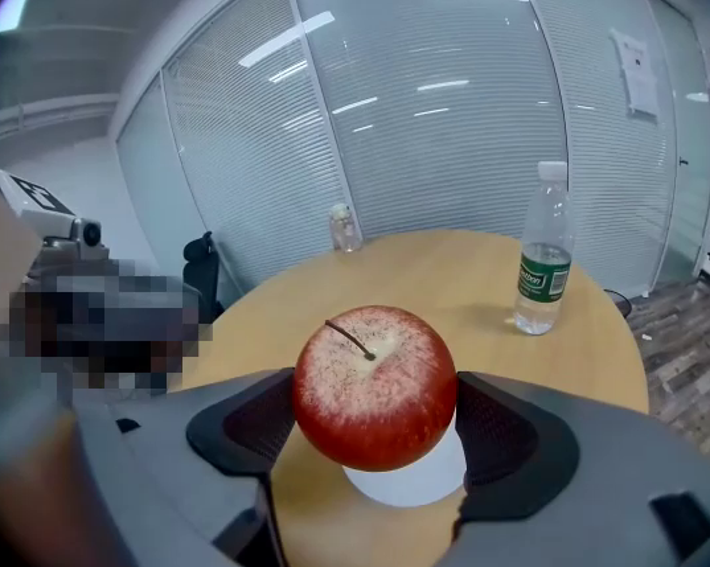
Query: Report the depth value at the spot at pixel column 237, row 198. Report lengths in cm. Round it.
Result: ~103 cm
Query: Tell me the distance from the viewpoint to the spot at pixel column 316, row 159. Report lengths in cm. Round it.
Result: ~82 cm
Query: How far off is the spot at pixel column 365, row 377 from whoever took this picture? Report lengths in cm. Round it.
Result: ~7 cm
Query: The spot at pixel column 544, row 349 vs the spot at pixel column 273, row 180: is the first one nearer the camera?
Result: Yep
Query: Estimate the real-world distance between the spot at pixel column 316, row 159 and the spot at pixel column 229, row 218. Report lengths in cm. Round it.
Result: ~69 cm
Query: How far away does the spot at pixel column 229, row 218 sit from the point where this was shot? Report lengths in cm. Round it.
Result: ~111 cm
